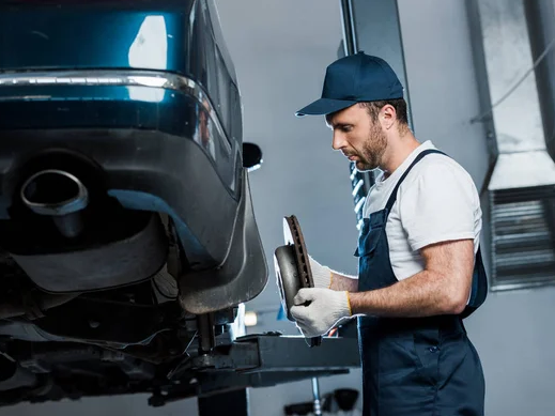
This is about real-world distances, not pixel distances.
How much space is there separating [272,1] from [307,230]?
1808mm

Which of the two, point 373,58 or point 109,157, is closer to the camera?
point 109,157

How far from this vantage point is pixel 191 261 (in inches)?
58.3

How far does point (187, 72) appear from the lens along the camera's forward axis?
119 cm

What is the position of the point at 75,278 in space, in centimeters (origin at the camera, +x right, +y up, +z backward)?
(-37, -13, -142)

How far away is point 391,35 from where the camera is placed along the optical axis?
3.51 m

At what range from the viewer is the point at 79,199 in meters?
1.15

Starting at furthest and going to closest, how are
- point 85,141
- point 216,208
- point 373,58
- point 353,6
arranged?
point 353,6
point 373,58
point 216,208
point 85,141

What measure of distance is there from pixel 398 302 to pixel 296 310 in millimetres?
258

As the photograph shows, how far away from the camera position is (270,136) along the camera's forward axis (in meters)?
5.79

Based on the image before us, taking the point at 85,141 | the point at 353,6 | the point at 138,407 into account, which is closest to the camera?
the point at 85,141

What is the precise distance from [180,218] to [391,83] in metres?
1.03

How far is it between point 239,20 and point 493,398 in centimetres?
335

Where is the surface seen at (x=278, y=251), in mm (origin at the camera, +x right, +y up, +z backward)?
(3, -113, -2006)

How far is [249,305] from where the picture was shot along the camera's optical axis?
18.2 feet

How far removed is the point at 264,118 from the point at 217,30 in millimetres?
4279

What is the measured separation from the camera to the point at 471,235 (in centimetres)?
182

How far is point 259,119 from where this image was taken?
5818mm

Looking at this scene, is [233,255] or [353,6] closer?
[233,255]

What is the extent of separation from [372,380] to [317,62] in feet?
13.9

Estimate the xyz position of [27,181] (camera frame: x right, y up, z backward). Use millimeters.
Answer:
(-367, 39, -1142)

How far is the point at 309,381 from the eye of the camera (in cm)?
549

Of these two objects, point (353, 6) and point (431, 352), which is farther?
point (353, 6)
